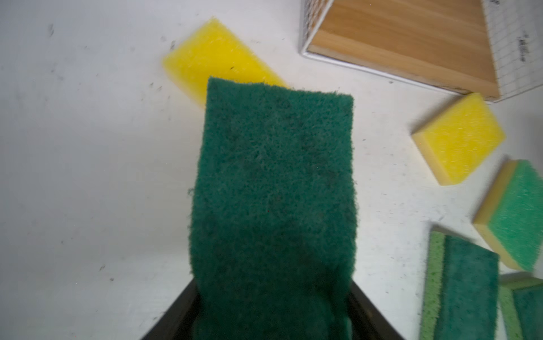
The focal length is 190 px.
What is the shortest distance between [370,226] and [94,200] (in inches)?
10.07

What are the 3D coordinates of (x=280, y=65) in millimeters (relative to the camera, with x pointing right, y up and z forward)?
(11, 105, 214)

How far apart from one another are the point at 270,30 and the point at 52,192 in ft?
0.810

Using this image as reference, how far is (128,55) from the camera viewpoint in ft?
0.586

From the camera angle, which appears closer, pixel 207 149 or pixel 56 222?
pixel 207 149

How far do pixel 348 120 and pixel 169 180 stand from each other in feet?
0.493

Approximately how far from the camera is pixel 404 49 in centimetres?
24.2

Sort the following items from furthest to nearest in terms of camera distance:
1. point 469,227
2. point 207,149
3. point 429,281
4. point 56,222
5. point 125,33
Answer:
point 469,227 → point 429,281 → point 125,33 → point 56,222 → point 207,149

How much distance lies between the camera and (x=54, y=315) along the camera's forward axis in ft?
0.444

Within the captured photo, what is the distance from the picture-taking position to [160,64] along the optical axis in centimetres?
18.3

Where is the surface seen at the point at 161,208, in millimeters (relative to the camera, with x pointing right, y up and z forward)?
(-92, -34, 161)

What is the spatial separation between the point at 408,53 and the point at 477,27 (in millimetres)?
155

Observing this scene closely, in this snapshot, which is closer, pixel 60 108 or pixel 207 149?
pixel 207 149

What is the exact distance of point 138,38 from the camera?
18.4 centimetres

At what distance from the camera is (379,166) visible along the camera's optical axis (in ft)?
0.721

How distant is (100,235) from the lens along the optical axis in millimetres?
149

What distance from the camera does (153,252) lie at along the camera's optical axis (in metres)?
0.153

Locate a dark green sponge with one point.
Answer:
(273,191)
